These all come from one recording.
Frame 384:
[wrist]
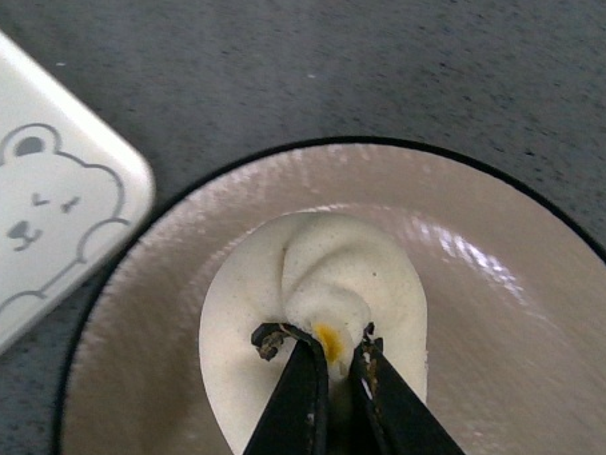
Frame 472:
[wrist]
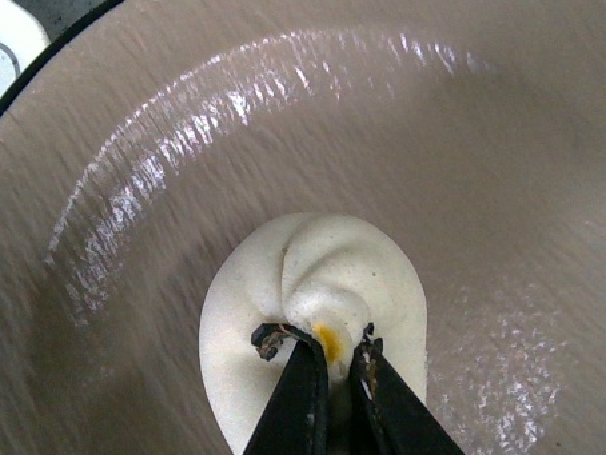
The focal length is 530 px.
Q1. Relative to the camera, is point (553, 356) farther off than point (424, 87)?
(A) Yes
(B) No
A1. (B) No

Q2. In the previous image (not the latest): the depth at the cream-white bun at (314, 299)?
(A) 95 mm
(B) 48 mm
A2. (A) 95 mm

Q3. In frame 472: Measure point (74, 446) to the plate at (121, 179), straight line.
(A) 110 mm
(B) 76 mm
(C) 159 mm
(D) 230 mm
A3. (B) 76 mm

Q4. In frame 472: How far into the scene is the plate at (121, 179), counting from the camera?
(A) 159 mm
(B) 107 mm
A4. (A) 159 mm

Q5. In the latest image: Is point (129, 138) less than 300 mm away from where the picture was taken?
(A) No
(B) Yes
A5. (B) Yes

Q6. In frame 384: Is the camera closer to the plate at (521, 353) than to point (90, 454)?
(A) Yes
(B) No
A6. (B) No

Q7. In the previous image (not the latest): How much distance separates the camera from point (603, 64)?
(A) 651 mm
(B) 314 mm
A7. (B) 314 mm

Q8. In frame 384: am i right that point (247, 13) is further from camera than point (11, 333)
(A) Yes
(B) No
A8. (A) Yes

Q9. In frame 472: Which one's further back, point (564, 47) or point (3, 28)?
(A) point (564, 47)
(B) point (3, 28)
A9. (B) point (3, 28)

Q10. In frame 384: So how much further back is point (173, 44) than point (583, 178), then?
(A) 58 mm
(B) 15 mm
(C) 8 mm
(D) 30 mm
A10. (A) 58 mm

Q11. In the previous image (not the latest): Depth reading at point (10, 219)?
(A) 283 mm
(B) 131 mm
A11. (A) 283 mm

